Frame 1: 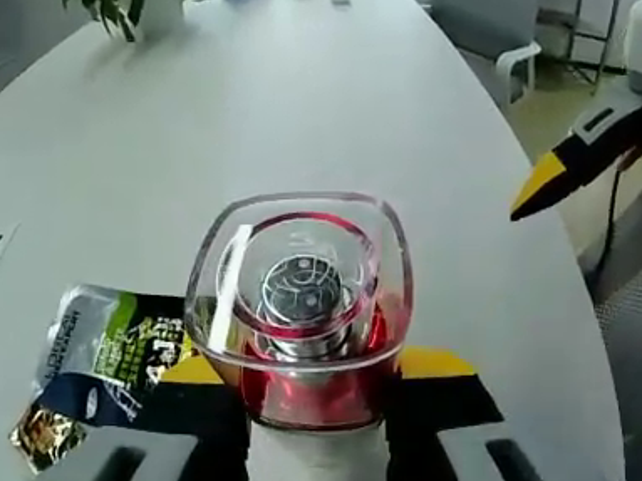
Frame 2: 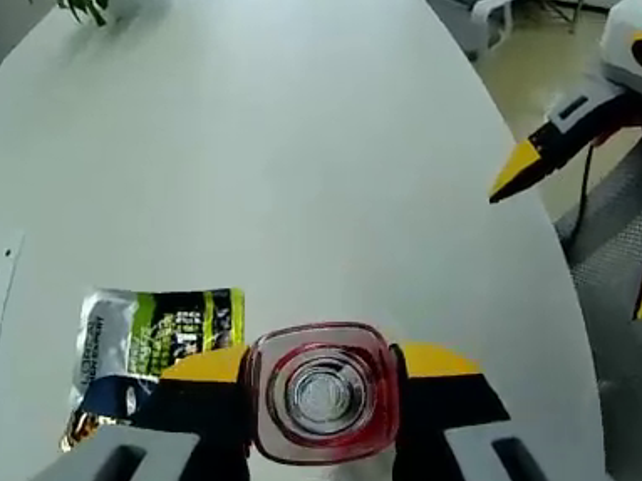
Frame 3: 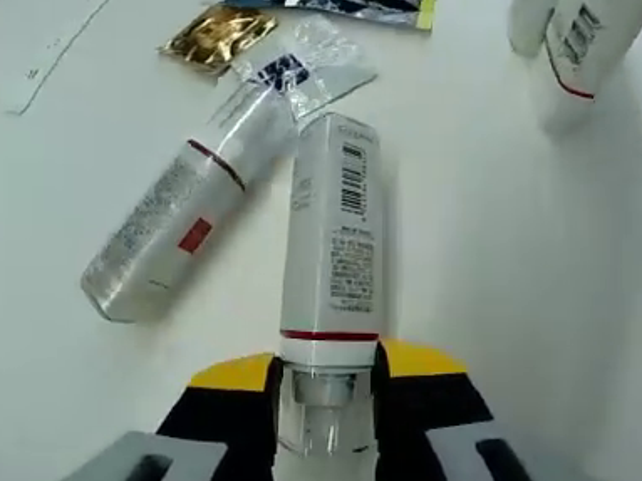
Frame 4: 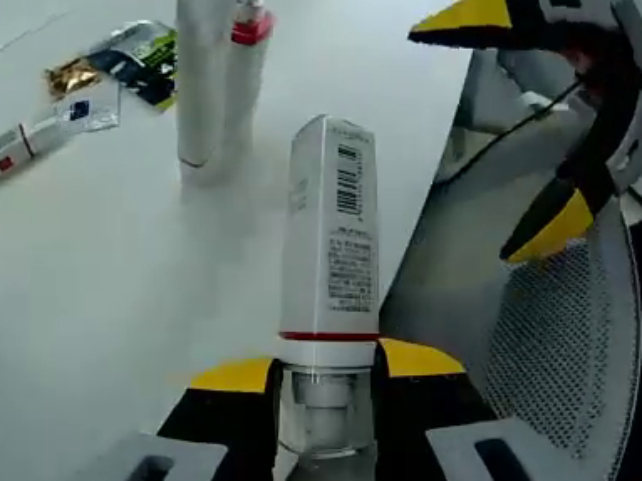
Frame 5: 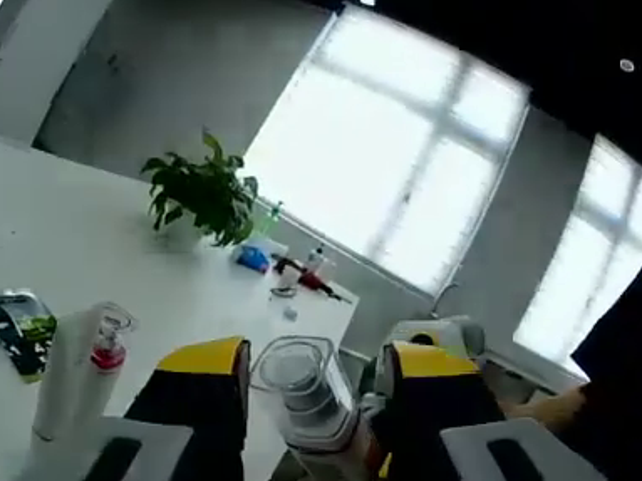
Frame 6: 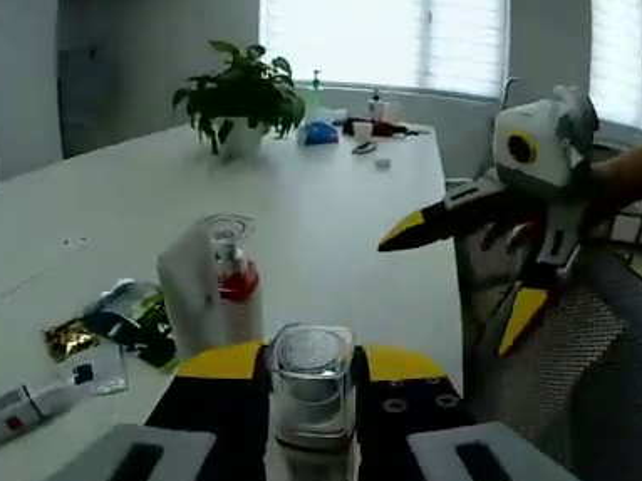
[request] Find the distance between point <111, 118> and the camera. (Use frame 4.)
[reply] about 29.2 centimeters
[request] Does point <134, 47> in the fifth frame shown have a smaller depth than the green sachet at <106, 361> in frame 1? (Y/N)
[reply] N
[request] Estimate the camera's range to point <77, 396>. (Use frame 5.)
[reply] about 22.7 centimeters
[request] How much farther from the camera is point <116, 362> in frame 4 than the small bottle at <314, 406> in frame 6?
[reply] 10.7 centimeters
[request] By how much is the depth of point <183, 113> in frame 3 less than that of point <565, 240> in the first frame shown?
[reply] 7.3 centimeters
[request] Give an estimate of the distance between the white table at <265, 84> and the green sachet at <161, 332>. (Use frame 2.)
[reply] about 30.6 centimeters
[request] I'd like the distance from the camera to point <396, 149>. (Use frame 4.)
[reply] about 37.7 centimeters
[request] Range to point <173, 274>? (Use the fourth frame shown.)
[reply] about 25.7 centimeters
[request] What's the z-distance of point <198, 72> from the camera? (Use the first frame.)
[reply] about 49.2 centimeters
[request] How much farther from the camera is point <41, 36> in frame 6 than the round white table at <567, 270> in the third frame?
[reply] 165.7 centimeters
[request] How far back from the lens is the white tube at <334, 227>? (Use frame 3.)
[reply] about 11.3 centimeters
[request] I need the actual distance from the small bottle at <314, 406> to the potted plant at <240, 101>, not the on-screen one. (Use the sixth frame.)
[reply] about 95.5 centimeters
